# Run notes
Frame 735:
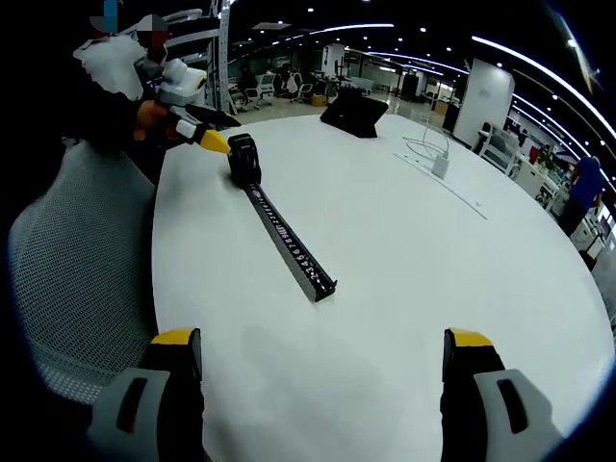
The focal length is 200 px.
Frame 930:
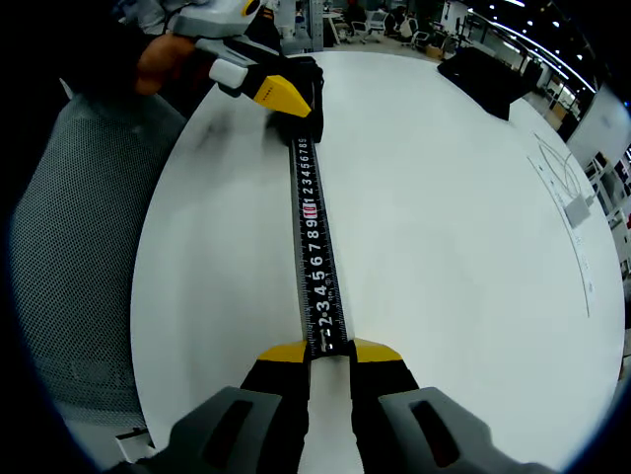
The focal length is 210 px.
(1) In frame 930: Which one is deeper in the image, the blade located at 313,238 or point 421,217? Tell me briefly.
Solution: The more distant is point 421,217.
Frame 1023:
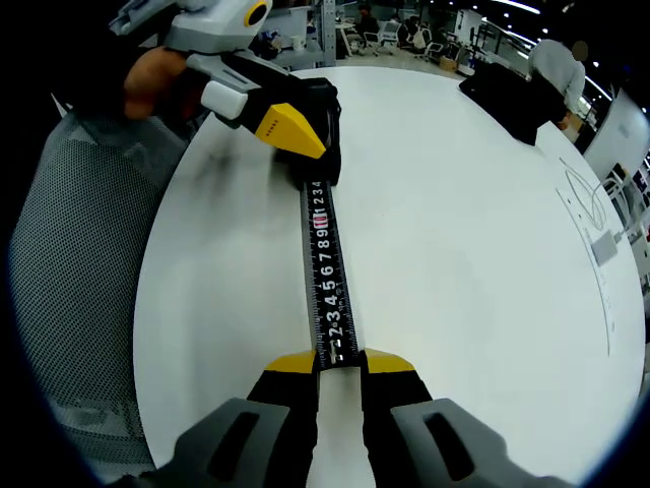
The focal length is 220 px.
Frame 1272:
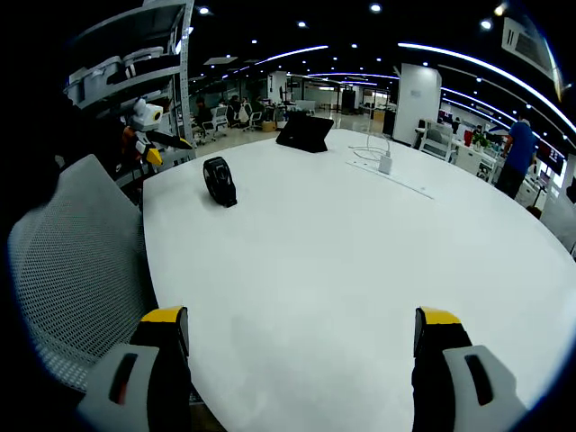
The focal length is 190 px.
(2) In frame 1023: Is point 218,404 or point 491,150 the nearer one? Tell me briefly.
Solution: It looks like point 218,404 is nearer.
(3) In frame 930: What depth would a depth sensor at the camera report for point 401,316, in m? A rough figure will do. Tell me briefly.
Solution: Roughly 0.13 metres from the viewpoint.
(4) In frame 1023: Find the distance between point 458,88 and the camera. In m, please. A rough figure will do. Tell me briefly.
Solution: The camera is 0.36 metres from point 458,88.
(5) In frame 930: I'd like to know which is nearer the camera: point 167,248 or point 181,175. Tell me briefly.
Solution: Looks like point 167,248.
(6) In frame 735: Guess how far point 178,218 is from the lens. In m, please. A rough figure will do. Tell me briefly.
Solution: Roughly 0.29 metres from the viewpoint.
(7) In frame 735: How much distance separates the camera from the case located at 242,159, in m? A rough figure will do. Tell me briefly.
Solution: Roughly 0.31 metres.
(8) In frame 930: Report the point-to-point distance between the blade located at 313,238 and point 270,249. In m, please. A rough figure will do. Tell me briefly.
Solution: Somewhere around 0.04 metres.
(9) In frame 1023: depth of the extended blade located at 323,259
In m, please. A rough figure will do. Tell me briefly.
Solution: Close to 0.14 metres.
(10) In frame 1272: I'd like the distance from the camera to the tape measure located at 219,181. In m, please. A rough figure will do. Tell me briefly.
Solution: Maybe 0.35 metres.
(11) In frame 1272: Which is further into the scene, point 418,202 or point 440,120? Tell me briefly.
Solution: My answer is point 440,120.
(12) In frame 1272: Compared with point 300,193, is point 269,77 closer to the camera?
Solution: No.
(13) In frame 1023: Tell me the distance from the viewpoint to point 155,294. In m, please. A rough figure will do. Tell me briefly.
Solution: It's 0.14 metres away.
